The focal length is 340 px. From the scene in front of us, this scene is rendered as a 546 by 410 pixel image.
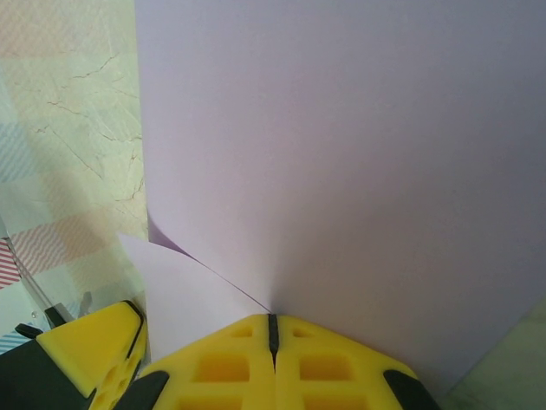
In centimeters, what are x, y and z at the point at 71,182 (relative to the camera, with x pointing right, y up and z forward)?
(-10.9, 1.2, 18.2)

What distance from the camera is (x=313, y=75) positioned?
0.198 feet

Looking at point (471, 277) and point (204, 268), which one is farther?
point (204, 268)

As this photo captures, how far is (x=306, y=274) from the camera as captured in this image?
0.079 m

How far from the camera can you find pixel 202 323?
0.413ft

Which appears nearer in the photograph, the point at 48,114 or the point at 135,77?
the point at 135,77

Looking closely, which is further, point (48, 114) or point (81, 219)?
point (81, 219)

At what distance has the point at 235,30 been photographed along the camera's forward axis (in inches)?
2.72

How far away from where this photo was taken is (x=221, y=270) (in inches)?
4.11

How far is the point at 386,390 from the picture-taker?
0.056 m

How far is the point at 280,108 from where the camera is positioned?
68 millimetres

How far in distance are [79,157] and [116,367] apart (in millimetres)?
100

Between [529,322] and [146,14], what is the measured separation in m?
0.104

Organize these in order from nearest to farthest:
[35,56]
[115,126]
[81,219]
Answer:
[115,126]
[35,56]
[81,219]

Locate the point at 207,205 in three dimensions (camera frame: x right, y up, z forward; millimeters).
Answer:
(-19, 0, 98)

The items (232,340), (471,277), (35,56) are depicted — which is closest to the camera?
(471,277)

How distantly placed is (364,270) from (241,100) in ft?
0.145

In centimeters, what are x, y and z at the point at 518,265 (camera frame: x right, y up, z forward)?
(3.5, -0.9, 4.8)

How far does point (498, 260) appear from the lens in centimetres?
5.0

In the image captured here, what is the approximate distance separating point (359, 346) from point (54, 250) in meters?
0.294

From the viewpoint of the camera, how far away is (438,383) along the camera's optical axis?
64mm

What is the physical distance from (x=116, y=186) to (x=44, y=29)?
0.070 metres

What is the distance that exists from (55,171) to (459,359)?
21.8 centimetres
